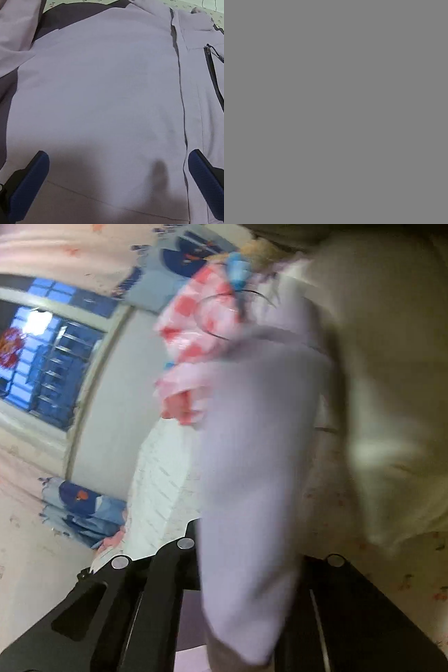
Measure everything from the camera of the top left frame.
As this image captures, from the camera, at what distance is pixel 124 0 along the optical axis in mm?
256

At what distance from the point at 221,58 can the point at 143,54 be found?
0.131 meters

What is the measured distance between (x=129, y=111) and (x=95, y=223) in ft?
0.341

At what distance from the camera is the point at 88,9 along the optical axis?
24.6 cm

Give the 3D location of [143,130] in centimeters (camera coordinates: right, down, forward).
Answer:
(2.9, 1.7, 15.1)

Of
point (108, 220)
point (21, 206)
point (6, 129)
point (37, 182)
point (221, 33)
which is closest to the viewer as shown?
point (21, 206)

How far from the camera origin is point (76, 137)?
0.143m

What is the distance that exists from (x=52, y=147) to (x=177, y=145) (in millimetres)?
112

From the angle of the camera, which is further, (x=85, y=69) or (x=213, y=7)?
(x=213, y=7)

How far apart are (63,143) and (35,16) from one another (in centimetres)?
17.0

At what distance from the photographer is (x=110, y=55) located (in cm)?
19.5

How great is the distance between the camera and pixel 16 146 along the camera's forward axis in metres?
0.133

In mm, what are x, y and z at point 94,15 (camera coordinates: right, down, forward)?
(-29, -154, 238)

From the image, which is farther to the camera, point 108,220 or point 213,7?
point 213,7

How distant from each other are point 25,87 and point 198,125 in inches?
7.34

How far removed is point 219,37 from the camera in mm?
241

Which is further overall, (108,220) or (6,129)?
(6,129)

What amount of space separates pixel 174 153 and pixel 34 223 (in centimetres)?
13.4

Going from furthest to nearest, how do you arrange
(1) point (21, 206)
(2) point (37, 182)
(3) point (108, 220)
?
(3) point (108, 220) > (2) point (37, 182) > (1) point (21, 206)

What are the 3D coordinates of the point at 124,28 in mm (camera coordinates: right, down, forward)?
(17, -123, 225)

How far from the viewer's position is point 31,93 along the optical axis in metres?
0.161

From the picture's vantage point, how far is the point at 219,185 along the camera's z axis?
0.216ft

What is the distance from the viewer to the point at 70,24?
8.94 inches
